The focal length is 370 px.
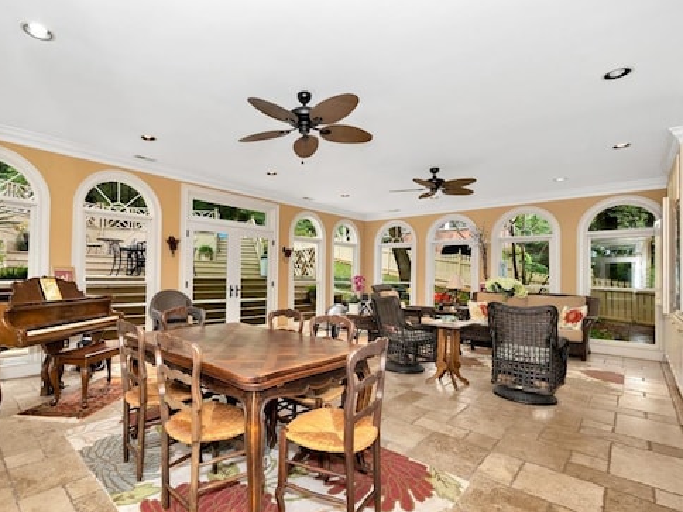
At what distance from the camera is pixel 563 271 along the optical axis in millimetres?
6883

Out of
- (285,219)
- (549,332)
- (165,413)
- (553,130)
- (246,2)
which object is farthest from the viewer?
(285,219)

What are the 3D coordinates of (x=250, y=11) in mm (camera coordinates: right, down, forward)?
(-559, -1448, 2195)

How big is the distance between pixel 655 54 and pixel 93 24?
3766 mm

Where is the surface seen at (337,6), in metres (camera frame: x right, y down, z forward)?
(-0.04, -1.43, 2.19)

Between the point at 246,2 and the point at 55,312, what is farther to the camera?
the point at 55,312

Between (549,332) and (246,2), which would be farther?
(549,332)

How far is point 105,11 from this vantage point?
2.11 meters

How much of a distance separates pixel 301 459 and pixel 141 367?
1.19m

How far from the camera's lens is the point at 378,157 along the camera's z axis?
4.95 metres

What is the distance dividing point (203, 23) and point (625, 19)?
2.55 meters

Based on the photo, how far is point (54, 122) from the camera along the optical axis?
358cm

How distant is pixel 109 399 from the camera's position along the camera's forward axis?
322 centimetres

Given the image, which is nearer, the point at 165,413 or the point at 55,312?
the point at 165,413

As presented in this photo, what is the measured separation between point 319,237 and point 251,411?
6.64 meters

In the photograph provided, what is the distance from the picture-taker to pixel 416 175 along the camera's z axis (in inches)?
229

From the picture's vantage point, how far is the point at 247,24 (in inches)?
90.4

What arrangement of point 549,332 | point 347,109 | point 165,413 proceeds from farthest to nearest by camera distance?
point 549,332, point 347,109, point 165,413

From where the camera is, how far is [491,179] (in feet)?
20.1

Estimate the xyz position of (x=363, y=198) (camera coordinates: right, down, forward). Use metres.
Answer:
(0.37, -1.12, 7.34)

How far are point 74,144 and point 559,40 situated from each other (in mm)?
4904

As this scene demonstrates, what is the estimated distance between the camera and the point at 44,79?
279cm

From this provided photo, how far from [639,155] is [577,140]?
1.21 metres
